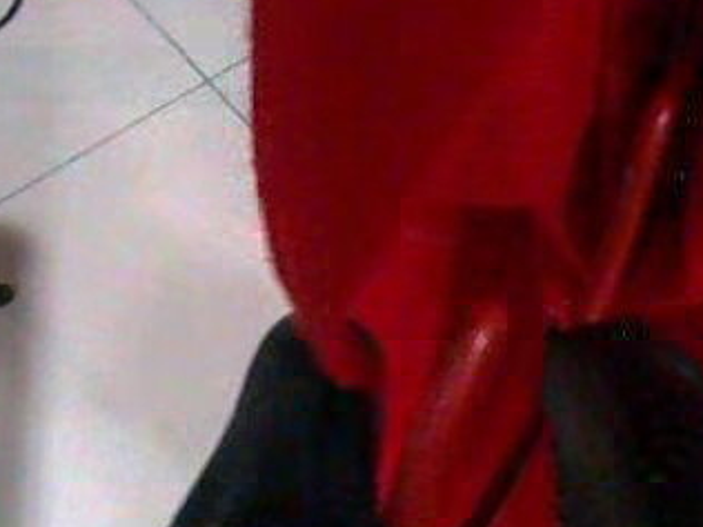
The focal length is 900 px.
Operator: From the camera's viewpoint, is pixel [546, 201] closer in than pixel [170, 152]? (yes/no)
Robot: Yes
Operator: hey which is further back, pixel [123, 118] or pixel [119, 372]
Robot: Pixel [123, 118]
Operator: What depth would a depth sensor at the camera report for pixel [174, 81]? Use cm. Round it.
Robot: 100 centimetres
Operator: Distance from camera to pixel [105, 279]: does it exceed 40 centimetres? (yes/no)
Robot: Yes
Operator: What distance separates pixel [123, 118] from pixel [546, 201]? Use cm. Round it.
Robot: 96 centimetres
